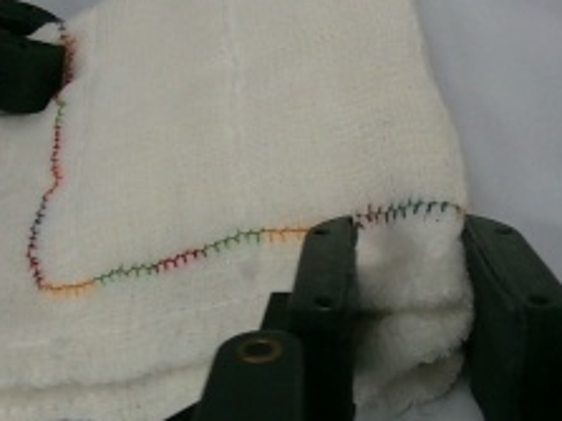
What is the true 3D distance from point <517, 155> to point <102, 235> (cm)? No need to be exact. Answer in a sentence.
The Euclidean distance from point <517, 155> to point <102, 235> measures 10cm.

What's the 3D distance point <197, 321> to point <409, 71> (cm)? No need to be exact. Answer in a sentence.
Measured point to point, point <197, 321> and point <409, 71> are 7cm apart.

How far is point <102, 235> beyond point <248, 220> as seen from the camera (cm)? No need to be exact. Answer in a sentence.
Point <102, 235> sits deeper in the scene than point <248, 220>, by 2cm.

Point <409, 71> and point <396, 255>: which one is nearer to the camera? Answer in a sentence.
Of point <409, 71> and point <396, 255>, nearest the camera position is point <396, 255>.

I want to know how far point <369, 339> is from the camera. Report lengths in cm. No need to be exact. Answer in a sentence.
The distance between the lens and point <369, 339> is 9cm.

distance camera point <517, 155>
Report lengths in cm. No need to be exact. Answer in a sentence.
The camera is separated from point <517, 155> by 12cm.

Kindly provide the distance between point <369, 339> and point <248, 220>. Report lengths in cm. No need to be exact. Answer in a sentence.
Point <369, 339> and point <248, 220> sit about 4cm from each other.

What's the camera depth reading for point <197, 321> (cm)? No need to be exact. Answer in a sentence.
Measured from the camera, point <197, 321> is 10cm away.

